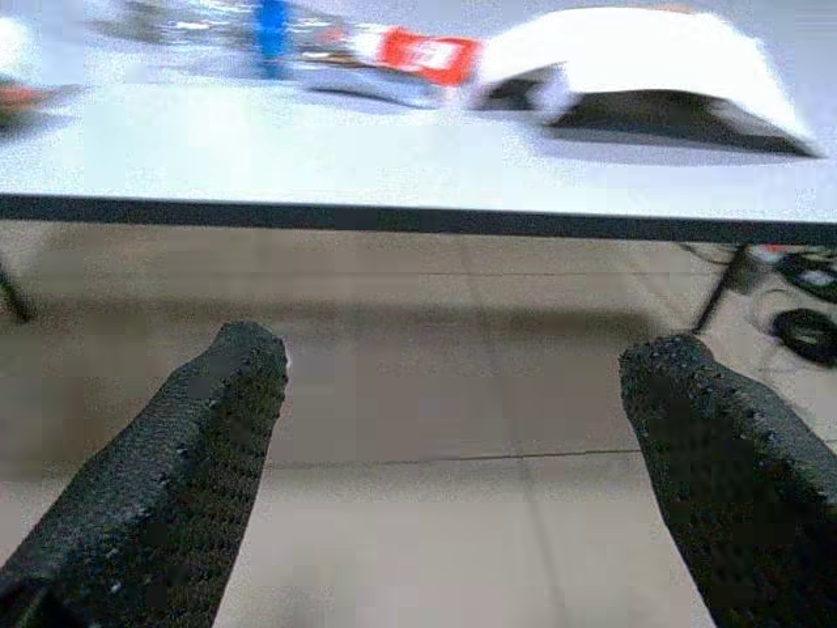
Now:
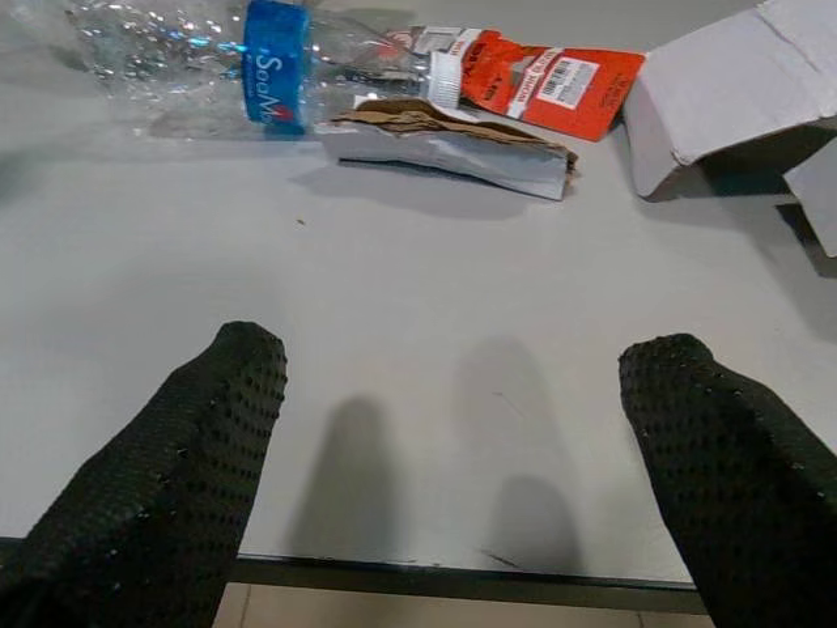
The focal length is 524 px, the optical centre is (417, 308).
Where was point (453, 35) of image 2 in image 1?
[373, 29]
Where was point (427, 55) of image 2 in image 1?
[357, 34]
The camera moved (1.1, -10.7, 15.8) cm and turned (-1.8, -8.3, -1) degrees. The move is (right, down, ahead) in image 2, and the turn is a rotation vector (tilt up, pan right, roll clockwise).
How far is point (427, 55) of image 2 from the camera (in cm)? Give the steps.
In image 1: (357, 34)
Lens distortion: small
With the camera's turn undone = (357, 34) rotated by (1.8, 8.3, 1) degrees = (438, 14)
Shift in y = 14 - 55 = -41 px
Pixels from centre = 14 - 308 = -294 px
Depth = (focal length * move down - pixels from centre * move ahead) / shift = (524 * (-10.7) - (-294) * 15.8) / (-41) = (-5606.8 - (-4645.2)) / (-41) = -961.6 / (-41) = 23.5 cm
